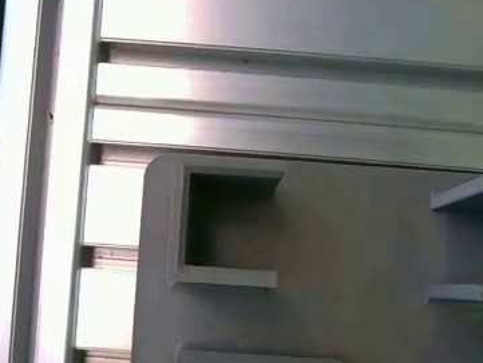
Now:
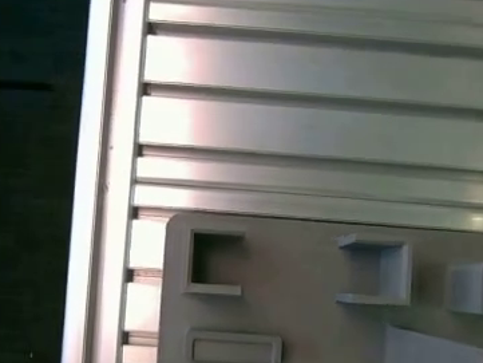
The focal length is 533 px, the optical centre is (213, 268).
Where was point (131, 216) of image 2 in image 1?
[89, 159]
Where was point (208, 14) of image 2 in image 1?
out of view
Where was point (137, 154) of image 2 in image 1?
[97, 59]
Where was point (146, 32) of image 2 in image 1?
out of view
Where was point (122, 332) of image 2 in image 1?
[73, 351]
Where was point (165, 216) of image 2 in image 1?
[144, 159]
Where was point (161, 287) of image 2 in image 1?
[136, 274]
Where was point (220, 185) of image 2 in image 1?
[237, 109]
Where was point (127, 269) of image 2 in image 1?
[82, 247]
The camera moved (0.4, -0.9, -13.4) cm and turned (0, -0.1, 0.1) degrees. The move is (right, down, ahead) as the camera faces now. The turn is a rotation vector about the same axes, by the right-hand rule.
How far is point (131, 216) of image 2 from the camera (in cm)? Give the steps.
In image 1: (89, 159)
Lens distortion: small
With the camera's turn undone = (89, 159) rotated by (0, 0.1, -0.1) degrees = (90, 159)
Parallax in y = 159 - 216 = -57 px
Pixels from centre = 159 - 268 = -109 px
Depth = (focal length × move down - pixels from centre × move ahead) / parallax = (533 × (-0.9) - (-109) × (-13.4)) / (-57) = (-479.7 - 1460.6) / (-57) = -1940.3 / (-57) = 34.0 cm
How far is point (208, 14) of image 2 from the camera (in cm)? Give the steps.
In image 1: out of view, so can't triangulate
Depth ≈ 34.1 cm
